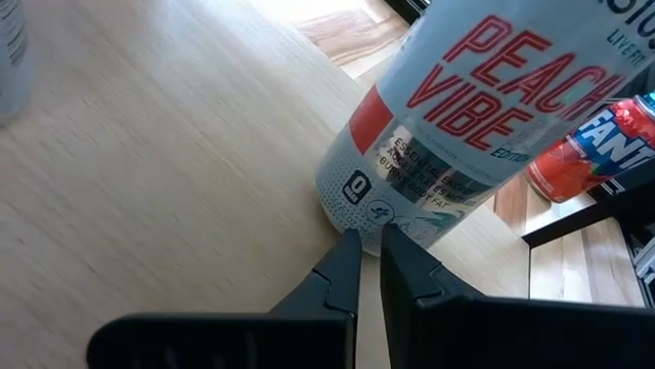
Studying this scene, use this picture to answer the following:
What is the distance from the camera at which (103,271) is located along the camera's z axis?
0.283 feet

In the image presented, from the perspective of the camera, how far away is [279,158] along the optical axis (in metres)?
0.142

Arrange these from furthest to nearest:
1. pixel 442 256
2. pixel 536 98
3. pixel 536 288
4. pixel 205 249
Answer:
pixel 536 288 → pixel 442 256 → pixel 205 249 → pixel 536 98

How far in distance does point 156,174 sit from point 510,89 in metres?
0.107

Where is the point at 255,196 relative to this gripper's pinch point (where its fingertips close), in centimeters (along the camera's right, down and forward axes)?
(-3.8, -1.6, 1.5)

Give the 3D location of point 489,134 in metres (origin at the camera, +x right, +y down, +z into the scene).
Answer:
(0.044, -0.014, 0.090)

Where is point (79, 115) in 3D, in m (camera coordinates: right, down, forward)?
(-0.080, -0.023, 0.105)

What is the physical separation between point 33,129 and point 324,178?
0.091 meters

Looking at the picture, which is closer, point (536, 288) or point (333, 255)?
point (333, 255)

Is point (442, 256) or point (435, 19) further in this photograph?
point (442, 256)

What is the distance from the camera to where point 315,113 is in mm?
172

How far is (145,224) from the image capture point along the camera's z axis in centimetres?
9.8

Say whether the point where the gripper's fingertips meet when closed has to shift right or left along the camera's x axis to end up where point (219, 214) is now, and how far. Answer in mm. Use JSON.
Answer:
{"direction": "left", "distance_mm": 48}

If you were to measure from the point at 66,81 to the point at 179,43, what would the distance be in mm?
52

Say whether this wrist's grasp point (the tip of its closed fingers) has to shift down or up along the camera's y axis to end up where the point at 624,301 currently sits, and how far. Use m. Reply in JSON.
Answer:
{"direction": "down", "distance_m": 0.104}

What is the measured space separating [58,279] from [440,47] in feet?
0.371

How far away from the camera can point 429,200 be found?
0.349ft

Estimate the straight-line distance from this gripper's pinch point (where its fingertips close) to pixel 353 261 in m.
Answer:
0.031

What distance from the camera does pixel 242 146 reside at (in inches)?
5.30

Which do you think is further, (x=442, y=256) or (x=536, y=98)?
(x=442, y=256)

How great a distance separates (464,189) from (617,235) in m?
0.493

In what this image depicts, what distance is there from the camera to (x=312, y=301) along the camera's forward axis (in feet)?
0.202

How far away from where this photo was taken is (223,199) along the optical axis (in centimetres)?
11.7

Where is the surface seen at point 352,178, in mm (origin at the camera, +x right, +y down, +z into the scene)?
(8, -3, 115)

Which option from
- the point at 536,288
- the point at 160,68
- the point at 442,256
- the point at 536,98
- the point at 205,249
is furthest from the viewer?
the point at 536,288

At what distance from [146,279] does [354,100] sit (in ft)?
0.486

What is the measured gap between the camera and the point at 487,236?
0.196 metres
